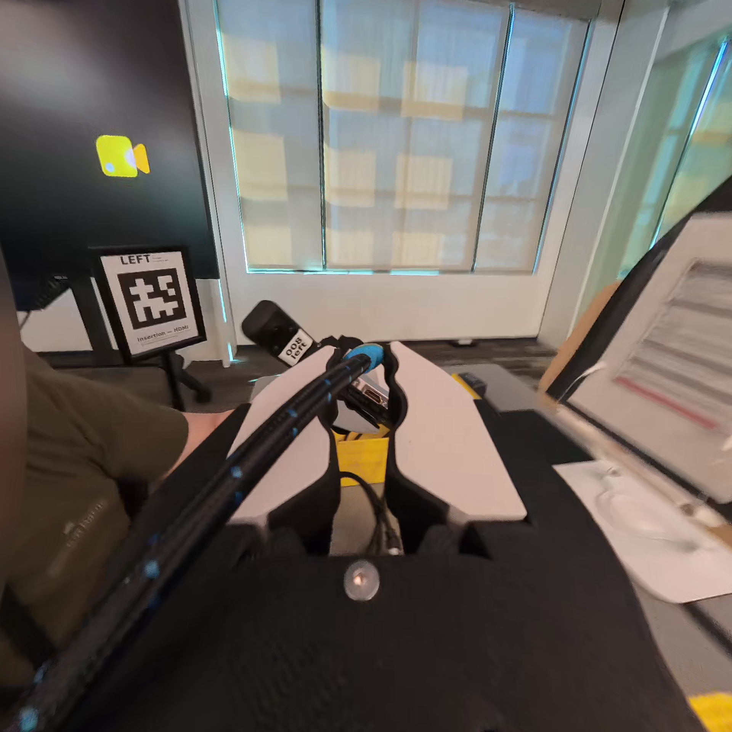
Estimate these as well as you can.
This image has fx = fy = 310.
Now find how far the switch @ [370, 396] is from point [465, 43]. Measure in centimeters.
355.8 cm
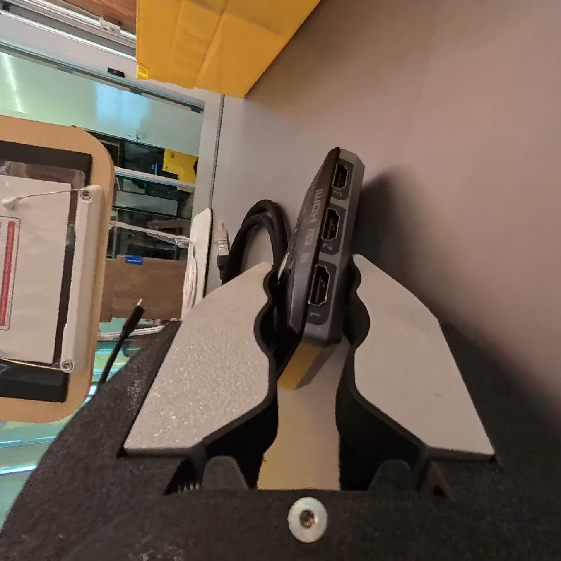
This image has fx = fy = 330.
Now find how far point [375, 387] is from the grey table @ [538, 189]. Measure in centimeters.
6.7 cm
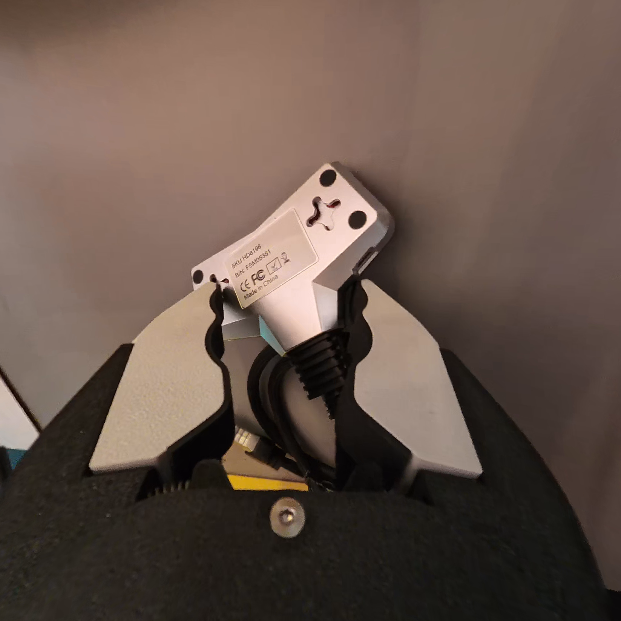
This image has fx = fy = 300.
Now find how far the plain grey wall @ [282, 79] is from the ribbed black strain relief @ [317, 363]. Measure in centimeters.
11.8 cm
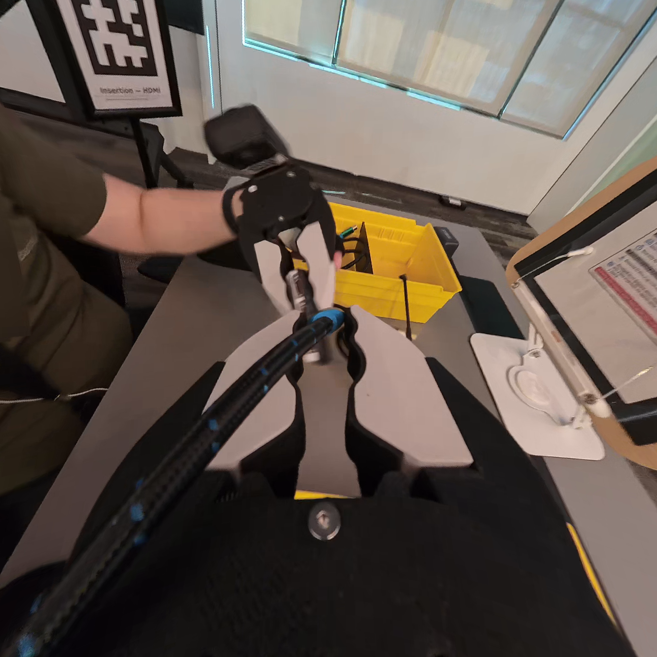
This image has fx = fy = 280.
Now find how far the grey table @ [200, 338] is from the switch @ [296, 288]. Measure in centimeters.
22.8 cm
